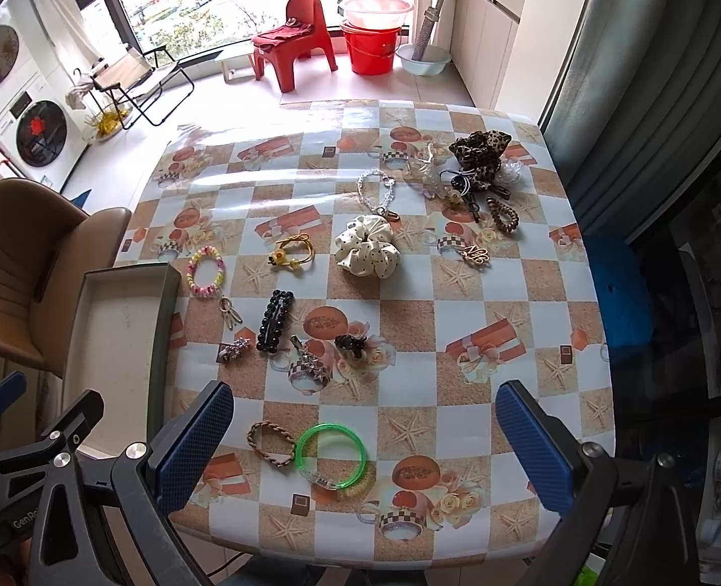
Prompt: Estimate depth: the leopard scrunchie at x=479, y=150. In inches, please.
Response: It's about 16 in away.

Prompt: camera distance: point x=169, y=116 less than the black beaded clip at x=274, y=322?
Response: no

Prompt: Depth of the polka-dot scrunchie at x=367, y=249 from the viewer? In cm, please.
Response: 35 cm or so.

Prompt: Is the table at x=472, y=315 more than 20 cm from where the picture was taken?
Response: yes

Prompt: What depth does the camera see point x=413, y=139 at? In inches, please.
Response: The camera is 19 in from point x=413, y=139.

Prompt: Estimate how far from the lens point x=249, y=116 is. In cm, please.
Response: Its depth is about 53 cm.

